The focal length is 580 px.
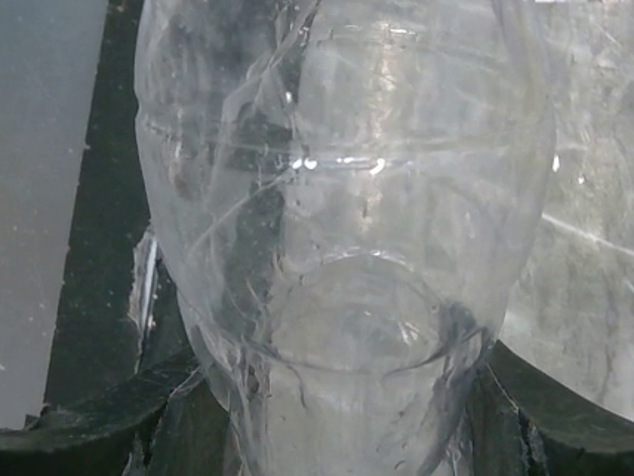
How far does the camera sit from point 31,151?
1.142ft

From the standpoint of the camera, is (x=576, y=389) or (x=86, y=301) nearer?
(x=576, y=389)

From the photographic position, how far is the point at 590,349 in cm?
25.2

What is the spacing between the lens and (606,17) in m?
0.274

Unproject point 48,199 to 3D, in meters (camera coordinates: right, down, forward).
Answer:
(-0.149, -0.021, 0.339)

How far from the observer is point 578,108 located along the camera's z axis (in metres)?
0.270

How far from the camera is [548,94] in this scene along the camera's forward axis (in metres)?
0.275

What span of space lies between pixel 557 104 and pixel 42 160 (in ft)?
0.922

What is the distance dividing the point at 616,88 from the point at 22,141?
1.059 feet

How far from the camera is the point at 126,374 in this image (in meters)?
0.307

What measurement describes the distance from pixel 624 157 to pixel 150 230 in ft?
0.788

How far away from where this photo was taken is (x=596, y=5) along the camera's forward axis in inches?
10.88

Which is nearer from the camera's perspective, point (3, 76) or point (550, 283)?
point (550, 283)

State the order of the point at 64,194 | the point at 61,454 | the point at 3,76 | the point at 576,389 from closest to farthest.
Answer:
the point at 61,454 < the point at 576,389 < the point at 64,194 < the point at 3,76

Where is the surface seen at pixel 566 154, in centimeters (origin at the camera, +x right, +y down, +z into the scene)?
(11.9, -4.0, 26.9)

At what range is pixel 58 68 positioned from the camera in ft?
1.157

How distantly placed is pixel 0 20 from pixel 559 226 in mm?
345

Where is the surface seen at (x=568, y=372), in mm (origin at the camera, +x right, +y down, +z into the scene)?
(114, 61, 253)

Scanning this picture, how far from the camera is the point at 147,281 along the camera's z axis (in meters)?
0.314

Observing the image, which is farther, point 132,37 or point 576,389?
point 132,37

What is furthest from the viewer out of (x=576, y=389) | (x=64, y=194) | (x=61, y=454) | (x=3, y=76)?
(x=3, y=76)

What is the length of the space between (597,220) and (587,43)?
88 mm
